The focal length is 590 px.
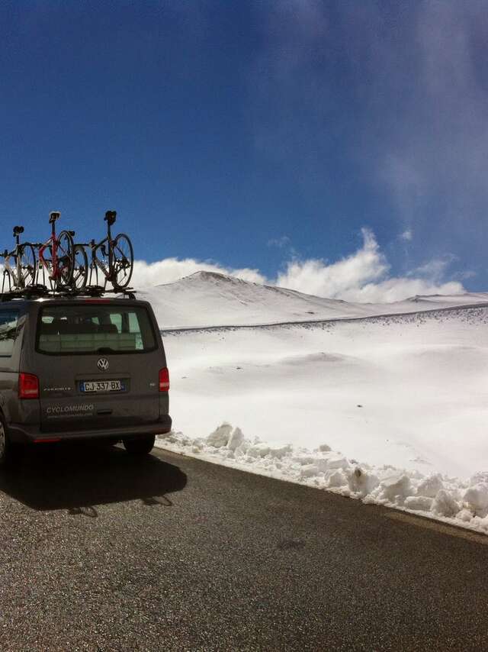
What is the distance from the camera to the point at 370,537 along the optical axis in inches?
185

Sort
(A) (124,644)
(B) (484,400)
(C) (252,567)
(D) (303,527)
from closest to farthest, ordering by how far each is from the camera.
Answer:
(A) (124,644), (C) (252,567), (D) (303,527), (B) (484,400)

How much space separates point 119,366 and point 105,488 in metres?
1.38

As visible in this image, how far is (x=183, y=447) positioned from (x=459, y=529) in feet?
15.1

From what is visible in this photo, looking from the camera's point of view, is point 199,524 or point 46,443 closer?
point 199,524

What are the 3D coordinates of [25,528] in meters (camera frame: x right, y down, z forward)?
(-1.81, 1.67, 4.87)

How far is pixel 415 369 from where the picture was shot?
27.8 m

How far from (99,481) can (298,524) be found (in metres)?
2.50

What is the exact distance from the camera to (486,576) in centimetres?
393

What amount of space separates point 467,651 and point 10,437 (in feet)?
16.8

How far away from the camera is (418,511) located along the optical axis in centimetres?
529

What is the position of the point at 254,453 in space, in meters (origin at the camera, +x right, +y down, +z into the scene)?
(0.14, 1.71, 7.92)

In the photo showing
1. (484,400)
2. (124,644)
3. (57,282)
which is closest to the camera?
(124,644)

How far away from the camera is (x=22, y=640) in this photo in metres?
3.07

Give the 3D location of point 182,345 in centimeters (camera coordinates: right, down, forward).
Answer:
(-405, 128, 3888)

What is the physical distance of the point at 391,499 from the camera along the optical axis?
566 centimetres

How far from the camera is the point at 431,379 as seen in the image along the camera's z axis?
25.7m

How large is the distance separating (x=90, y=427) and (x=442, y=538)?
3.82 metres

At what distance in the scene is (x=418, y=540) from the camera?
4.59m

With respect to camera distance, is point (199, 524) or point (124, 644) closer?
point (124, 644)

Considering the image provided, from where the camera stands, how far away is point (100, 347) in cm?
674

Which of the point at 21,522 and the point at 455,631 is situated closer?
the point at 455,631

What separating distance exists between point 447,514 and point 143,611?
2.98m
